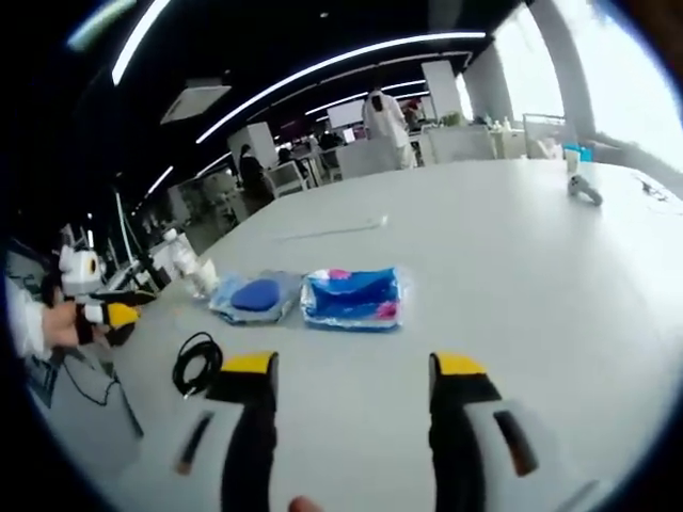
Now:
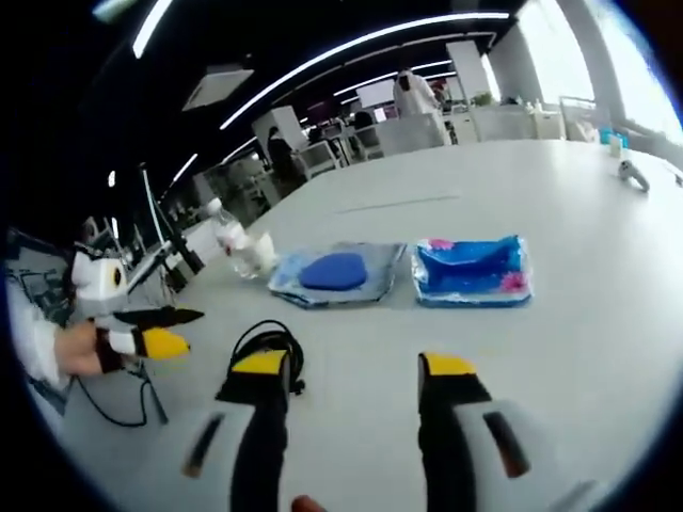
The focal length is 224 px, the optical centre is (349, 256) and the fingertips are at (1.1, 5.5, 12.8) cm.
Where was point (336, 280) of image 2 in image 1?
[256, 302]
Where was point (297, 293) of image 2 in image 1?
[227, 312]
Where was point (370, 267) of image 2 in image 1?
[283, 292]
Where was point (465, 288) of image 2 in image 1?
[343, 314]
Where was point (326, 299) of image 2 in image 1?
[244, 317]
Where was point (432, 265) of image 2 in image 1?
[321, 293]
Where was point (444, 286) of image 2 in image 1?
[327, 311]
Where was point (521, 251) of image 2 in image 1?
[397, 282]
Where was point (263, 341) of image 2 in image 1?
[202, 349]
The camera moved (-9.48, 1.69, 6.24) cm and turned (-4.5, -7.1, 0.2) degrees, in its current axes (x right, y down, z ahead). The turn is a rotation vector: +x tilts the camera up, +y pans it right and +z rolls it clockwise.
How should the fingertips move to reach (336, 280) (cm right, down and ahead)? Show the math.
Same point in image 1: (256, 302)
Lens distortion: too large to triangulate
Depth ~ 30.4 cm
Right of the camera = (x - centre x) * depth / focal length = (336 - 349) * 30.4 / 224 = -1.8 cm
Down from the camera = (y - centre y) * depth / focal length = (280 - 256) * 30.4 / 224 = 3.3 cm
From the fingertips = (right, down, depth) - fingertips = (-1.8, 3.3, 30.4) - (1.1, 5.5, 12.8) = (-2.9, -2.2, 17.6) cm
Between the fingers? no
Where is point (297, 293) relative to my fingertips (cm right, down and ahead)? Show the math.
Same point in image 1: (227, 312)
Lens distortion: too large to triangulate
Depth ~ 31.3 cm
Right of the camera ~ -7.5 cm
Down from the camera ~ 5.4 cm
From the fingertips = (right, down, depth) - fingertips = (-7.5, 5.4, 31.3) - (1.1, 5.5, 12.8) = (-8.6, -0.1, 18.5) cm
Between the fingers? no
